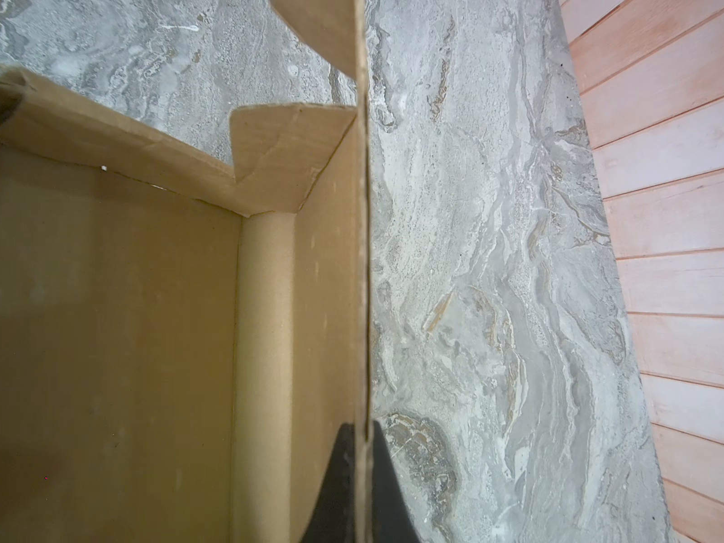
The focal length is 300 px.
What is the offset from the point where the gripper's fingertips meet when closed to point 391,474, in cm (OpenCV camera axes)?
(1.0, -0.4, -2.3)

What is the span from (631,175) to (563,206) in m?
0.090

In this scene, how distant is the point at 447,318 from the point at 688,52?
361 mm

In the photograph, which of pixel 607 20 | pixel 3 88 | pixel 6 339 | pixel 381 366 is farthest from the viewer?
pixel 607 20

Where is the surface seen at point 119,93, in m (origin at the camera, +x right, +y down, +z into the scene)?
(-0.193, -0.133, 0.235)

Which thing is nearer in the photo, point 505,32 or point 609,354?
point 505,32

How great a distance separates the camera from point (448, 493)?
312 mm

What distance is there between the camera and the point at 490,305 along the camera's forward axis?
13.42 inches

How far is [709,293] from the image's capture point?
344 mm

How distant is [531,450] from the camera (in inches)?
13.73

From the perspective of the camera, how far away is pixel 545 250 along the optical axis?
1.218 ft

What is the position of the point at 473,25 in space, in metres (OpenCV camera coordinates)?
(0.132, -0.273, 0.356)

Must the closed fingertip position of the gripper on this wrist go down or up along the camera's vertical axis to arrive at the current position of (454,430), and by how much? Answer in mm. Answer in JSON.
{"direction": "down", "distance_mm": 104}

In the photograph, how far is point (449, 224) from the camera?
0.329m

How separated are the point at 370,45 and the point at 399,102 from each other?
2.39 inches

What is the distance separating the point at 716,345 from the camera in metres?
0.349

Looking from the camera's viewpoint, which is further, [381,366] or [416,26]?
[416,26]

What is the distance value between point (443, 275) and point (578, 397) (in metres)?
0.233

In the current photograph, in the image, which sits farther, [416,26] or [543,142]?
[543,142]

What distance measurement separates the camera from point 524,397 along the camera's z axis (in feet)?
1.147

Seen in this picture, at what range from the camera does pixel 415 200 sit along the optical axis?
1.039ft

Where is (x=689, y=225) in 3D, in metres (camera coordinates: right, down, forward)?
(0.367, -0.049, 0.347)

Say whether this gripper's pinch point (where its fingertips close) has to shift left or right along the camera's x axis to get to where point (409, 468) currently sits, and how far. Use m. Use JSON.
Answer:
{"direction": "right", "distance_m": 0.048}

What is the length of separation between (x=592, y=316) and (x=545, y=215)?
136 millimetres

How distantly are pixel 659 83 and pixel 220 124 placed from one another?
470 millimetres

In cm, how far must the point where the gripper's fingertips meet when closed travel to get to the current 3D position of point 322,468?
7.6

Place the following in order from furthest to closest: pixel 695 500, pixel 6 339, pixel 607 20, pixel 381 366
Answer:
pixel 695 500, pixel 607 20, pixel 381 366, pixel 6 339
